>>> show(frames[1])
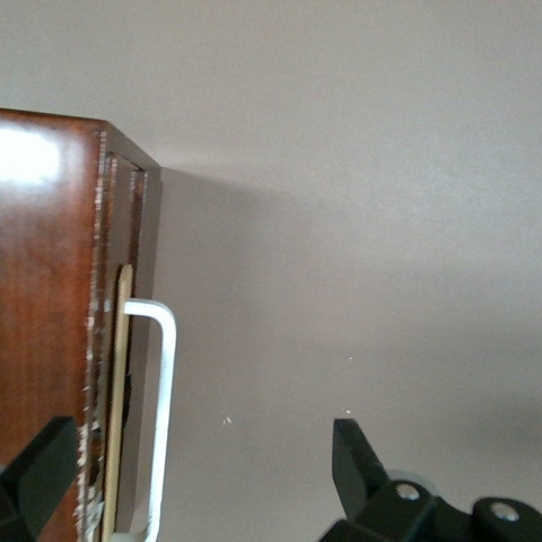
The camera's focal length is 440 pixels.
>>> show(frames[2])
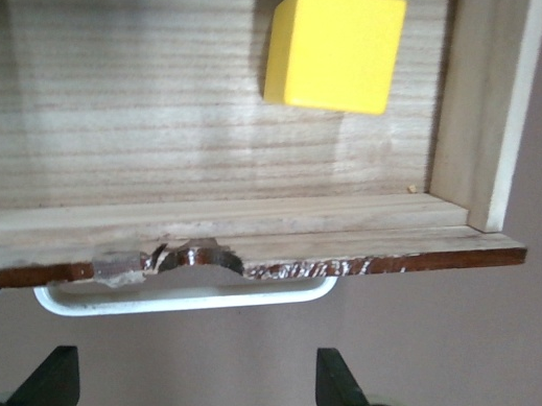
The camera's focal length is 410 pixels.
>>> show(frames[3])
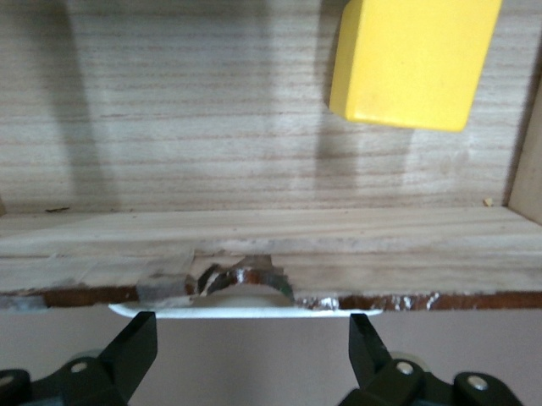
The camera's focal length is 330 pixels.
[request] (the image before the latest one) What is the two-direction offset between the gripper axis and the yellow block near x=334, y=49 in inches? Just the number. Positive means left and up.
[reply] [-2, +5]
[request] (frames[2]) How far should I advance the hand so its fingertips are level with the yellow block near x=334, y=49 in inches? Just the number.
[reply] 1
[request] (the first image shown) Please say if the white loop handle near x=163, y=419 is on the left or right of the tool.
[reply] left
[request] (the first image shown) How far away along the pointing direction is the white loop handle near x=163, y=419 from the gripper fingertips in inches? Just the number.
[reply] 4
